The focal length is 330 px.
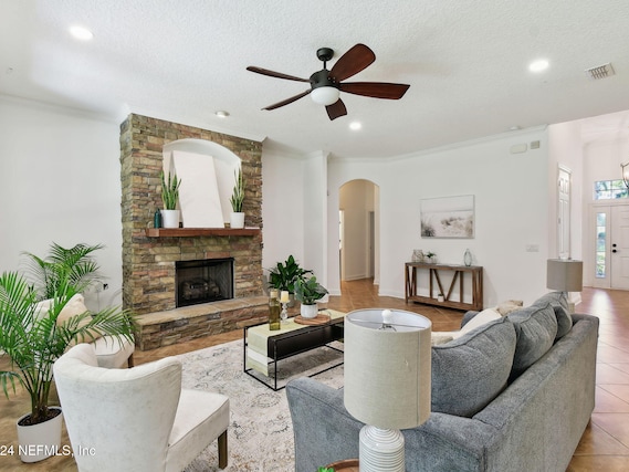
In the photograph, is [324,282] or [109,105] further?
[324,282]

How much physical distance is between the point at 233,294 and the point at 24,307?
3.33 metres

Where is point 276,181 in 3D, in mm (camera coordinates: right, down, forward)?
(-711, -1038, 6378)

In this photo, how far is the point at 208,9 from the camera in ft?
7.68

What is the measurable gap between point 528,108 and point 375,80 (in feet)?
7.30

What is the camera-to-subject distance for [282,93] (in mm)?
3658

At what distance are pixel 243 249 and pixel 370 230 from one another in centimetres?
516

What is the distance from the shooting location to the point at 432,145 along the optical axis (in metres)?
5.87

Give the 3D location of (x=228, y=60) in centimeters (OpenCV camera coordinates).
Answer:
(-77, -158, 301)

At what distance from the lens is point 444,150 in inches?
235

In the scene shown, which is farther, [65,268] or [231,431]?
[65,268]

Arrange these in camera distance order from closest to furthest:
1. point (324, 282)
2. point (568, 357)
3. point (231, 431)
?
point (568, 357)
point (231, 431)
point (324, 282)

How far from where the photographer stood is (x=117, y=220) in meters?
4.63

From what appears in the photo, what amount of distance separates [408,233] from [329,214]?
65.4 inches

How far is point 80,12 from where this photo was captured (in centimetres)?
241

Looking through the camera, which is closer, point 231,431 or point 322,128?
point 231,431

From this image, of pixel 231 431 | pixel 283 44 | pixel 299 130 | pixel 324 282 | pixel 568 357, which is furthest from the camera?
pixel 324 282

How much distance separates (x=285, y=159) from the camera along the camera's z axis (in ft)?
21.4

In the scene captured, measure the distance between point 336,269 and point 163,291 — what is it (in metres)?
3.49

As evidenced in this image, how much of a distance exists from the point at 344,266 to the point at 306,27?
7.01 metres

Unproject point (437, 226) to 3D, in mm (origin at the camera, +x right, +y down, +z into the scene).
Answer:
(2314, -186, 6123)

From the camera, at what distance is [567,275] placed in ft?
8.78

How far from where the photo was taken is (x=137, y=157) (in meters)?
4.28
